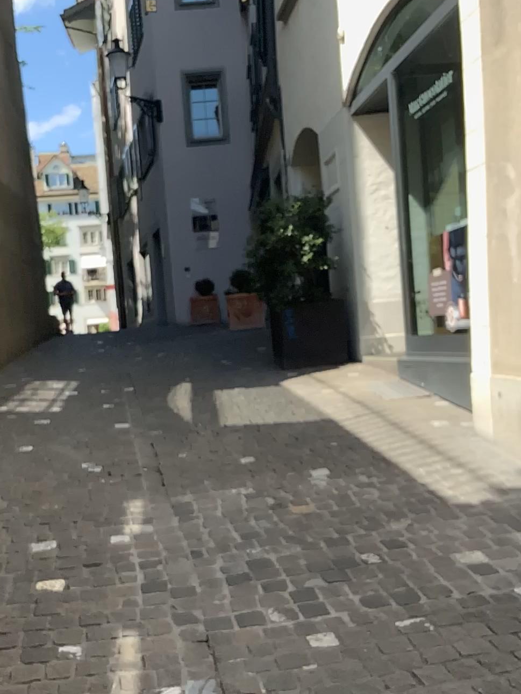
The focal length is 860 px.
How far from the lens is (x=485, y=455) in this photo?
453 cm

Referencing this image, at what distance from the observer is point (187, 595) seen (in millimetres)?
3132

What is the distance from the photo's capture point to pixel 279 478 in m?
4.44

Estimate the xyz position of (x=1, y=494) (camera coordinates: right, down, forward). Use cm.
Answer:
(-132, 76, 435)

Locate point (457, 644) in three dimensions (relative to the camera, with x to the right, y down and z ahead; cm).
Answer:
(60, 92, 266)

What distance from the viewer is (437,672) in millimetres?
2508

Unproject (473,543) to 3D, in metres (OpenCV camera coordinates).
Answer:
(0.84, 0.78, 3.43)

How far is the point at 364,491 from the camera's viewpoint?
4.14m

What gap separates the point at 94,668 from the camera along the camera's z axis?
2630 millimetres

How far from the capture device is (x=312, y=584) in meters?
3.17

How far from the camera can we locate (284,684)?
8.24 ft

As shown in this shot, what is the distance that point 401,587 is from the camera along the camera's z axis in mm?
3089

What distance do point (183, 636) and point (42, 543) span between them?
109 cm
